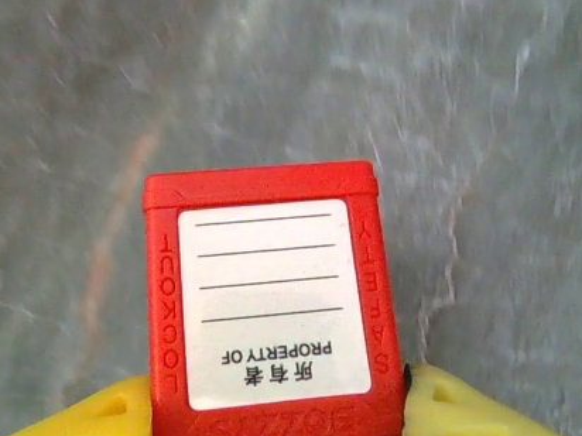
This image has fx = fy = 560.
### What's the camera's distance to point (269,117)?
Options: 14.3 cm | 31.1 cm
14.3 cm

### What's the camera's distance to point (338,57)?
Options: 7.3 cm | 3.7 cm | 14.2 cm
14.2 cm

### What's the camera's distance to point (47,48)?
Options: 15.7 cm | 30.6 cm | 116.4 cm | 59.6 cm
15.7 cm

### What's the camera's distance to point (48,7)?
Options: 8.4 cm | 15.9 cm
15.9 cm

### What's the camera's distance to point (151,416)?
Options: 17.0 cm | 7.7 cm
7.7 cm

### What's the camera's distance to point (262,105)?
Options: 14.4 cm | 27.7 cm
14.4 cm

